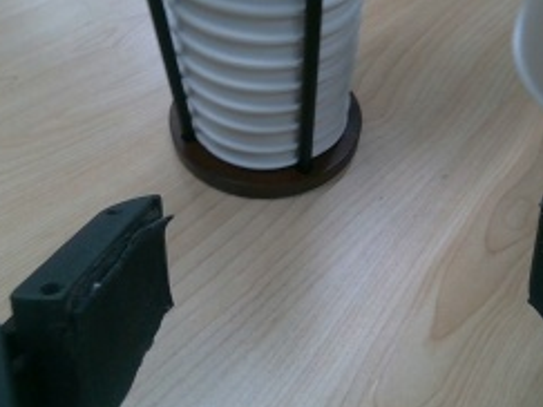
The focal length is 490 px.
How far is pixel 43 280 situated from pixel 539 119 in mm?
300

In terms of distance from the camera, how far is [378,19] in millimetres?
350

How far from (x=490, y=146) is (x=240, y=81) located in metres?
0.16

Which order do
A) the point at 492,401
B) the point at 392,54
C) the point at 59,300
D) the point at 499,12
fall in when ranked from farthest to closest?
the point at 499,12, the point at 392,54, the point at 492,401, the point at 59,300

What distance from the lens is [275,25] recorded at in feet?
0.60

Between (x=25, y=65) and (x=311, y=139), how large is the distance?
0.20m

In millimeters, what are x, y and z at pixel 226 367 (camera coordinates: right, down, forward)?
(-18, 67, 200)

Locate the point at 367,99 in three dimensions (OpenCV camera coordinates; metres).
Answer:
(0.060, -0.065, 0.298)

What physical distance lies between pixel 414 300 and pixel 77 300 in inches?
6.96

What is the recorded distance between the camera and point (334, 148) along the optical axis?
0.845ft

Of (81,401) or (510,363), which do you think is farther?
(510,363)

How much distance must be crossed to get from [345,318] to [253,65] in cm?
11.4

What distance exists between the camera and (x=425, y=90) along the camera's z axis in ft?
1.00

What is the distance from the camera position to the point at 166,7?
202 millimetres

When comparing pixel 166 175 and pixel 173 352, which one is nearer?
pixel 173 352

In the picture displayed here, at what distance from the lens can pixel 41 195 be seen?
0.25m

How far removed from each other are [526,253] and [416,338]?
7.5 cm

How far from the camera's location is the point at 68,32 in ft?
1.10

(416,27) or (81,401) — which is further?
(416,27)

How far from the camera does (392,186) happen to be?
256 millimetres

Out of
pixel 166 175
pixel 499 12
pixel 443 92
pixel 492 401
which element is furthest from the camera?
pixel 499 12

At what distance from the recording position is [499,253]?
0.758 ft

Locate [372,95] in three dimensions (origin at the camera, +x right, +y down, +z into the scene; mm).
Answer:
(63, -68, 300)
